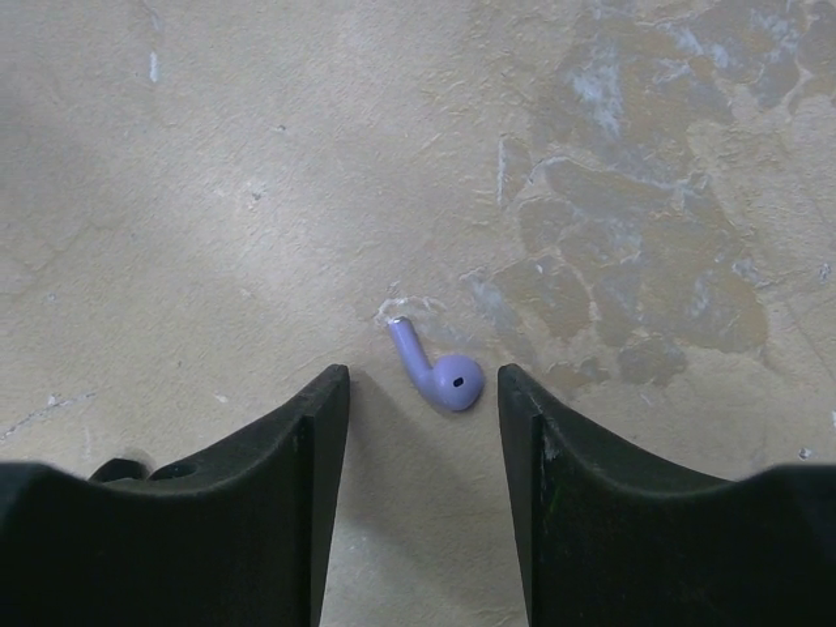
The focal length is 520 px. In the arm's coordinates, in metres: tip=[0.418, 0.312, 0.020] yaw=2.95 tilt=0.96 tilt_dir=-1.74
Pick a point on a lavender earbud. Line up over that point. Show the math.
Lavender earbud: at (451, 384)
Spot straight below the gripper: (423, 374)
Offset right in the image ~ 0.008 m
Offset up in the image ~ -0.004 m
Image right, in the arm's axes = (cos(yaw), sin(yaw)) = (cos(2.95), sin(2.95)) = (-0.982, 0.190)
Image up, in the arm's axes = (-sin(yaw), cos(yaw)) = (-0.190, -0.982)
Move = offset right * image right + offset up * image up = 0.008 * (-0.982, 0.190) + (-0.004) * (-0.190, -0.982) = (-0.007, 0.005) m
Target = tip + move = (0.418, 0.312) + (-0.007, 0.005) = (0.411, 0.317) m
Distance to move = sqrt((-0.007)**2 + 0.005**2) = 0.009 m
Lined up already (within 0.02 m)? 0.009 < 0.02, so yes
